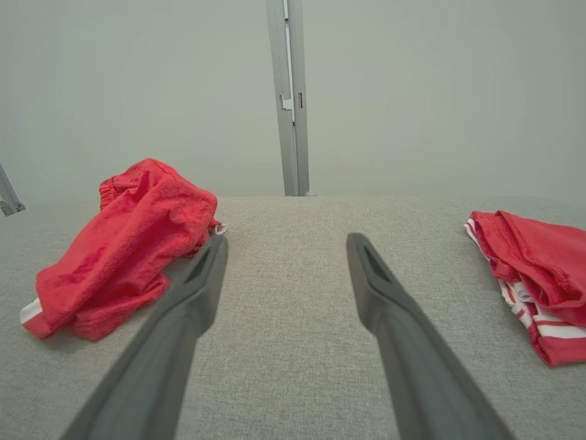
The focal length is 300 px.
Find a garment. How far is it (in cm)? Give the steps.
Pixel: (150, 227)
Opposite edges: (47, 337), (183, 178)
Apparent size = √((183 - 47)² + (337 - 178)²) = 209 px
Real size ≈ 18.6 cm
Depth = focal length · real size / apparent size = 300 · 18.6 / 209 = 26.7 cm
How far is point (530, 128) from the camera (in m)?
0.665
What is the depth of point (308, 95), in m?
0.736
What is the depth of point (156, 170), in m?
0.317
